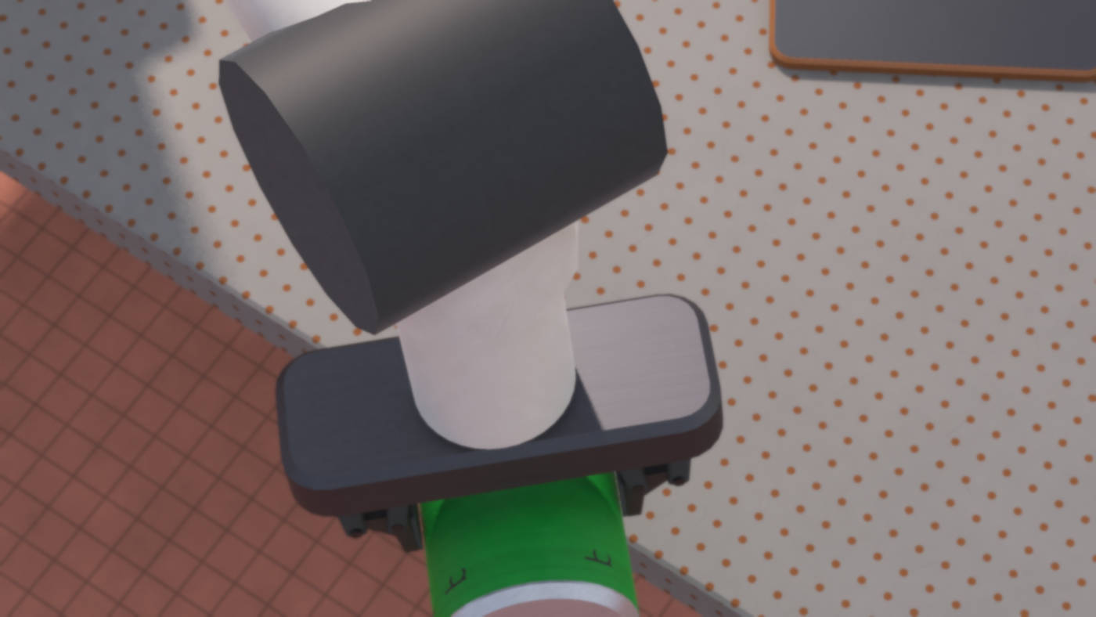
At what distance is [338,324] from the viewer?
120.2 cm

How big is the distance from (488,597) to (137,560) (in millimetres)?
923

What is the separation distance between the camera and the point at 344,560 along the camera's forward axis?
6.251 ft

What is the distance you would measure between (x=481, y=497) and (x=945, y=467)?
227mm

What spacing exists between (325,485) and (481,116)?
0.199 meters

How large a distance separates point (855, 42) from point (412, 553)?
2.443 ft

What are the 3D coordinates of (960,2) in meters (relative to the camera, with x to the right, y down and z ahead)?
(0.180, -0.133, 1.262)

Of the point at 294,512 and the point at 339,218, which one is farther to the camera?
the point at 294,512

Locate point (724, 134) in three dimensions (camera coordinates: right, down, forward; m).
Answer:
(0.076, -0.075, 1.242)

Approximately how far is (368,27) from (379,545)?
109.3 cm

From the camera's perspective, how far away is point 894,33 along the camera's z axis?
4.118 ft

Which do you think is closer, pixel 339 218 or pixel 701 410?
pixel 339 218

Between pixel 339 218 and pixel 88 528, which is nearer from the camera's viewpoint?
pixel 339 218

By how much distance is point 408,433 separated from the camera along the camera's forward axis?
99.5 cm

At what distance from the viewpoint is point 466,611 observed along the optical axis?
102.3cm

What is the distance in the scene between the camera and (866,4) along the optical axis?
1.262m

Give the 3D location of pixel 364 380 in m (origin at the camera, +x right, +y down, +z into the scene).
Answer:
(-0.064, 0.025, 1.009)

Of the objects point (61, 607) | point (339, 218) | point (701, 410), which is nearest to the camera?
point (339, 218)

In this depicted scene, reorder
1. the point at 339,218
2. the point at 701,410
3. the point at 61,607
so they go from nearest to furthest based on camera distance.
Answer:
the point at 339,218 → the point at 701,410 → the point at 61,607

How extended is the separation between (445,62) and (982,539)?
0.414 meters

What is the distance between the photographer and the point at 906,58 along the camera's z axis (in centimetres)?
125.0

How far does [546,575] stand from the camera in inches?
40.09

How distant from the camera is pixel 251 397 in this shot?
77.08 inches
